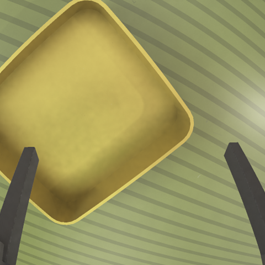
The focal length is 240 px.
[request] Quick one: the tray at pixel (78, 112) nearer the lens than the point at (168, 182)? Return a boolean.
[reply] true
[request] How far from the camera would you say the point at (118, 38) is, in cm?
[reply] ~14.3 cm
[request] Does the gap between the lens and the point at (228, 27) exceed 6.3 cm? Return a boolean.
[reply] true
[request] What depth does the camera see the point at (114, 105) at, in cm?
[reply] ~15.6 cm
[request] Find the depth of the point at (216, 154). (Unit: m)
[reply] ~0.182 m
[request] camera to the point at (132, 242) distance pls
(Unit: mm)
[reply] ~199 mm
